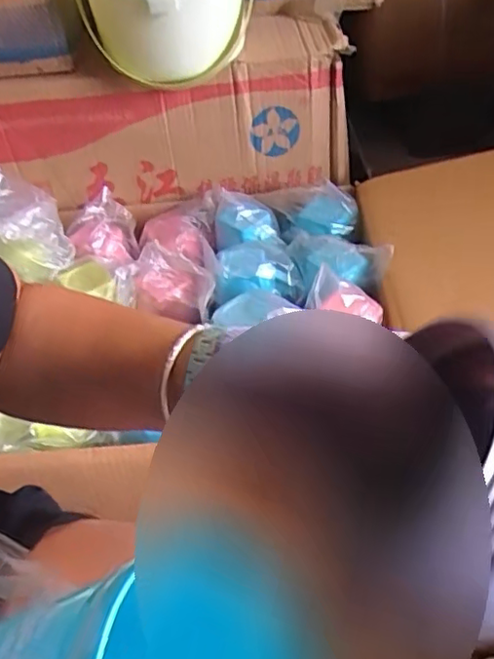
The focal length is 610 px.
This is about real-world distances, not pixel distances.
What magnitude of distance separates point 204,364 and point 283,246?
21.12 inches

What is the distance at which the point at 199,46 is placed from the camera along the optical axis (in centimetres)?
76.1

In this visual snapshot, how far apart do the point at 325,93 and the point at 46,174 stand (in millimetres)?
447

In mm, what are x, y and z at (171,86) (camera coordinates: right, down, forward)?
(-101, -325, 804)

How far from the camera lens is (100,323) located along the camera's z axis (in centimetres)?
38.7

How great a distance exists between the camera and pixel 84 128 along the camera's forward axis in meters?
0.867

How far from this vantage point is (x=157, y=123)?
0.862 meters

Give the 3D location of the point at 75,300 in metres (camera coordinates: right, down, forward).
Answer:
(-0.115, -0.019, 0.407)

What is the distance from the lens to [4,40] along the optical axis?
79.8cm

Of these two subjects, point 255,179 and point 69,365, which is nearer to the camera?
point 69,365

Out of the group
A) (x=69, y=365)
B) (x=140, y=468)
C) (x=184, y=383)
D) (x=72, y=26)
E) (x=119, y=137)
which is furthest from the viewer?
(x=119, y=137)

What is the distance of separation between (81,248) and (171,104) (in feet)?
0.780

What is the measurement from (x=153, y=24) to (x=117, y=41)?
0.074m

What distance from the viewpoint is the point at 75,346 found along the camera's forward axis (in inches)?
15.09

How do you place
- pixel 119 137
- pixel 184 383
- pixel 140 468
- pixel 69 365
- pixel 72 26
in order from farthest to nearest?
pixel 119 137 → pixel 72 26 → pixel 140 468 → pixel 69 365 → pixel 184 383

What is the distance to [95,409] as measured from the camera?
36.4cm

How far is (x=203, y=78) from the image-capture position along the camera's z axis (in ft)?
2.666

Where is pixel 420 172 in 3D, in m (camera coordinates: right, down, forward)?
(0.249, -0.226, 0.875)

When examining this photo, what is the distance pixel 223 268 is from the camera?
799 millimetres

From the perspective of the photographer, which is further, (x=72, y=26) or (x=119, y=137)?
(x=119, y=137)

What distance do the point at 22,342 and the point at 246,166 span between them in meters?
0.602

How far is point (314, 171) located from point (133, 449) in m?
0.523
